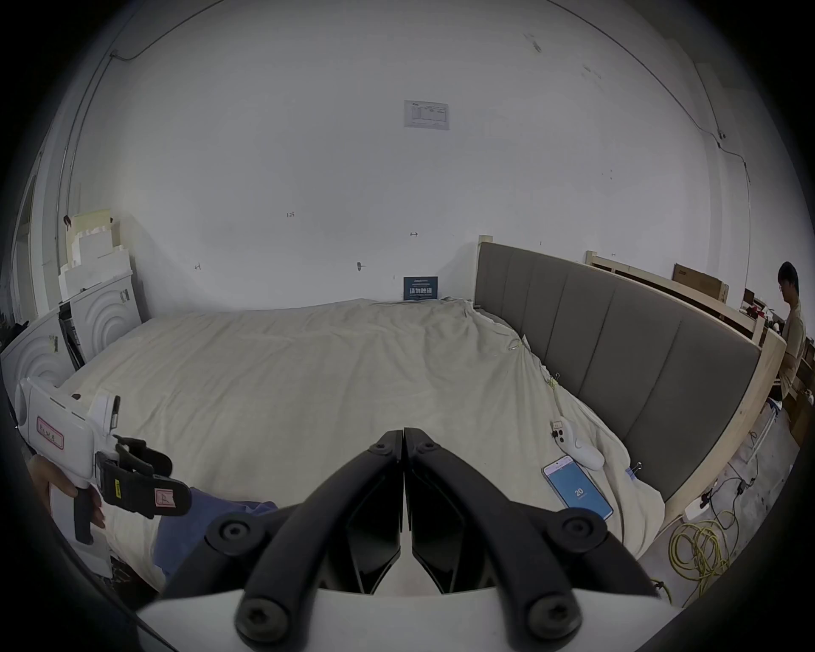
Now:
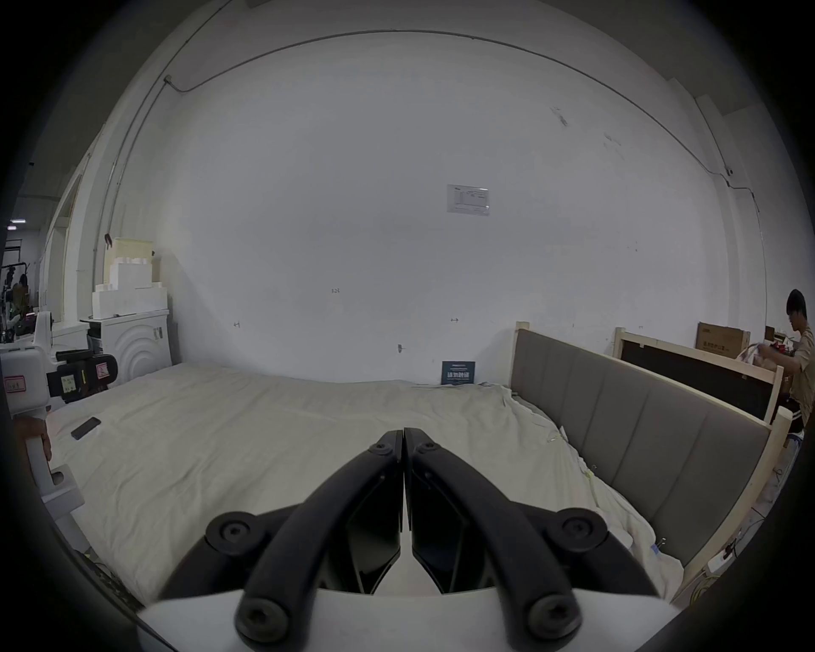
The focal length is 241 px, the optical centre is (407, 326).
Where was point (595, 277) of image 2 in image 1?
[564, 198]
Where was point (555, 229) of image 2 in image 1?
[521, 147]
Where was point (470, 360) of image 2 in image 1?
[432, 275]
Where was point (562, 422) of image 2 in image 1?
[524, 331]
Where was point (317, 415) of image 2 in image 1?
[275, 337]
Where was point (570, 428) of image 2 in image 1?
[532, 337]
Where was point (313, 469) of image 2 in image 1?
[267, 385]
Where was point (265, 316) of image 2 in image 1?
[223, 252]
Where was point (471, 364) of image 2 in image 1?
[434, 279]
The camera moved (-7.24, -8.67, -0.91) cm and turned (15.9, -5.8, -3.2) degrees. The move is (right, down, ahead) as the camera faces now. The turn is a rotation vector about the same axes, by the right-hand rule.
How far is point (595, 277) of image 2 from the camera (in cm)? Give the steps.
Match in image 1: (564, 198)
Lens distortion: too large to triangulate
Depth by eye ≈ 116.9 cm
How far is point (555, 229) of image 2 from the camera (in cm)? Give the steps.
Match in image 1: (521, 147)
Lens distortion: too large to triangulate
Depth by eye ≈ 113.8 cm
